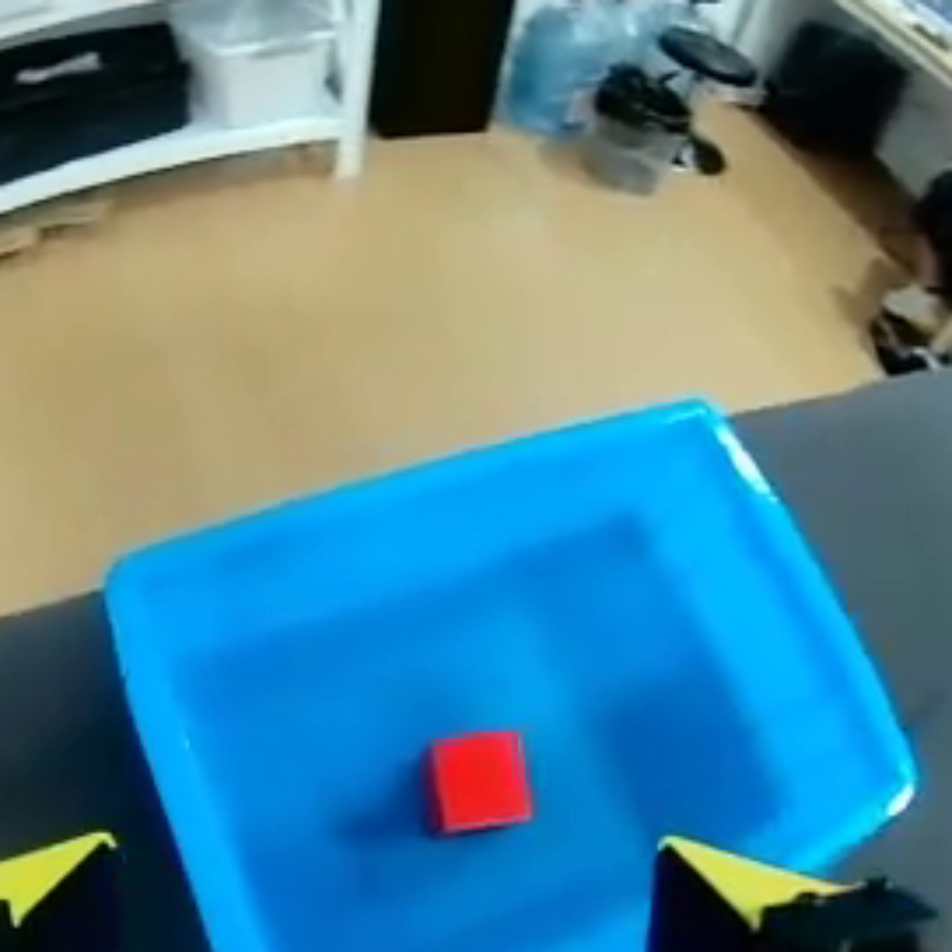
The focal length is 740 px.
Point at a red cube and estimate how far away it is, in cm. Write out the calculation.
Location: (481, 785)
Endpoints: (430, 788), (527, 774)
Size in pixels = √((527 − 430)² + (788 − 774)²) = 98 px
Real size ≈ 3.2 cm
Depth = focal length × real size ÷ size in pixels = 740 × 3.2 ÷ 98 = 24.2 cm
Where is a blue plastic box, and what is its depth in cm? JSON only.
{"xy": [169, 778], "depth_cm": 17.9}
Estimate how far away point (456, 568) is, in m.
0.284
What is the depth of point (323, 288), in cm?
134.4
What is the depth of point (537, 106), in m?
1.634
